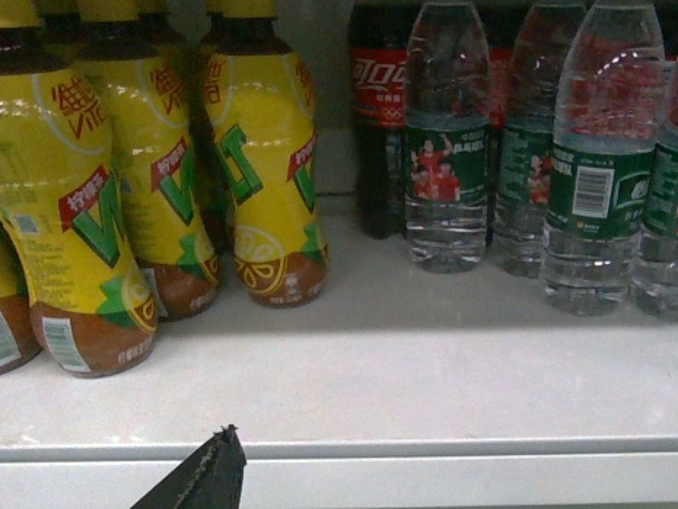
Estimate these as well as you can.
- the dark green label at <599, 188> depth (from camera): 35.9 cm
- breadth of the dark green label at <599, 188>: 5.7 cm
